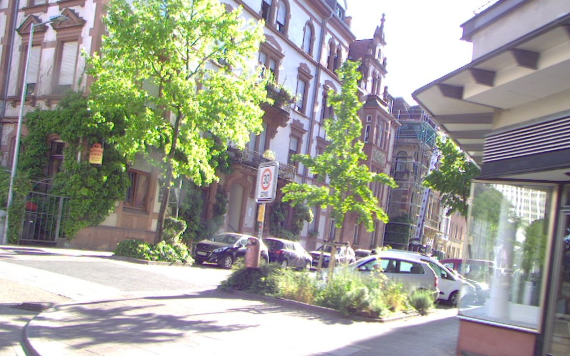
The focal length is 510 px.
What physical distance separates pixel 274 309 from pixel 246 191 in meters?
17.9

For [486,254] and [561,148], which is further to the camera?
[486,254]

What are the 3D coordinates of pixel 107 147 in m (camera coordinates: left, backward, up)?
(6.64, -19.28, 1.05)

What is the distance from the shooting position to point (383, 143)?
4239 centimetres

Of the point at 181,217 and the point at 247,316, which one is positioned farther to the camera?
the point at 181,217

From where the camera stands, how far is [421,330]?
10.0 metres

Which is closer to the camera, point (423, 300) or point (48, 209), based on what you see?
point (423, 300)

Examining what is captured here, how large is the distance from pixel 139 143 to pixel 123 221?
178 inches

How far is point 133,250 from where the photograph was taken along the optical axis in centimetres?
1743

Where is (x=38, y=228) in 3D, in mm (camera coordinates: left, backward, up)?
(9444, -19381, -1884)

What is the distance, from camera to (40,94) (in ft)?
67.7

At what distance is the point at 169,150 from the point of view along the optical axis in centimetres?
2073

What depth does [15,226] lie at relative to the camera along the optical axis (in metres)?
16.5

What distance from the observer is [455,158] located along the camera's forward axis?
96.3 feet

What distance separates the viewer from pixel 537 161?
6495 millimetres

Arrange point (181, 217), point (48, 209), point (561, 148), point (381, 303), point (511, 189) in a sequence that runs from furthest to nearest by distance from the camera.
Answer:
1. point (181, 217)
2. point (48, 209)
3. point (381, 303)
4. point (511, 189)
5. point (561, 148)

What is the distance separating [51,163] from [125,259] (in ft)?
18.9

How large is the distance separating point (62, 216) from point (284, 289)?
33.7 ft

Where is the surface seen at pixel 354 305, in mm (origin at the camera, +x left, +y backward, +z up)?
(-1497, -10712, -2624)

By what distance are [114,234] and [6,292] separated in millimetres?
11515

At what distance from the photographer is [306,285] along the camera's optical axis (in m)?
11.3

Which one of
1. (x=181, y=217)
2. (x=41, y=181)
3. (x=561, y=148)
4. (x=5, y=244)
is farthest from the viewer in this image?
(x=181, y=217)

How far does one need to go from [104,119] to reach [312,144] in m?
17.3
